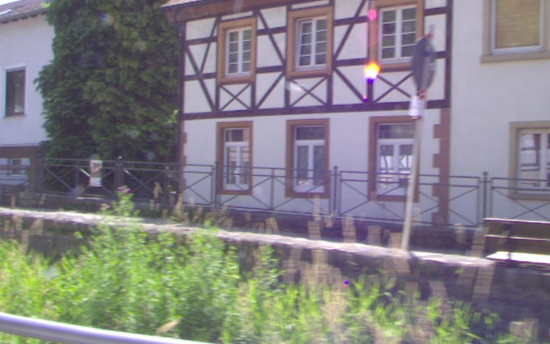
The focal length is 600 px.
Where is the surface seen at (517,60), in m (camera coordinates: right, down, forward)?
(5.12, -2.28, 12.12)

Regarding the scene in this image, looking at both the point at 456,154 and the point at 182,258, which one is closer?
the point at 182,258

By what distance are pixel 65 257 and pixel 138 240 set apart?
5.80 ft

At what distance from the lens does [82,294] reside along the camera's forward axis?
715cm

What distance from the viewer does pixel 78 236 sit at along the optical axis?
907 cm

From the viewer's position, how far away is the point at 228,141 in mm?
17017

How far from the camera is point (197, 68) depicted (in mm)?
17362

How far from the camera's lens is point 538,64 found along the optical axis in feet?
39.2

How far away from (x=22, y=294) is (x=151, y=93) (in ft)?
44.7

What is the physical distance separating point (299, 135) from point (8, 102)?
1473cm

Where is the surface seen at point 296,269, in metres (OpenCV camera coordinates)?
(0.27, 1.09, 6.92)

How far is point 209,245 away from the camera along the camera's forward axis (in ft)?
21.8

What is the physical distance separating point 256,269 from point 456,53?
805 cm

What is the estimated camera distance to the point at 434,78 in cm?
703

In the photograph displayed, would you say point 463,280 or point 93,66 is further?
point 93,66

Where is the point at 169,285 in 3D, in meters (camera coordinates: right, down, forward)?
(-1.08, 1.14, 6.45)

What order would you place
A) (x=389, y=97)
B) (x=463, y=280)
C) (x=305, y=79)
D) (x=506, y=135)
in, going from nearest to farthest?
1. (x=463, y=280)
2. (x=506, y=135)
3. (x=389, y=97)
4. (x=305, y=79)

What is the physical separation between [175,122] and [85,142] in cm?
318

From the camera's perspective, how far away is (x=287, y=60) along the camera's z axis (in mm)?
15452

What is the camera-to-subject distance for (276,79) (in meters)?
15.7

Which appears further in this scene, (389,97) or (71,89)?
(71,89)

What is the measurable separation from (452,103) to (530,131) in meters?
1.77

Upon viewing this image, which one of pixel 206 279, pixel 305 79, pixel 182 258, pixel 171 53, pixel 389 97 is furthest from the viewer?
pixel 171 53
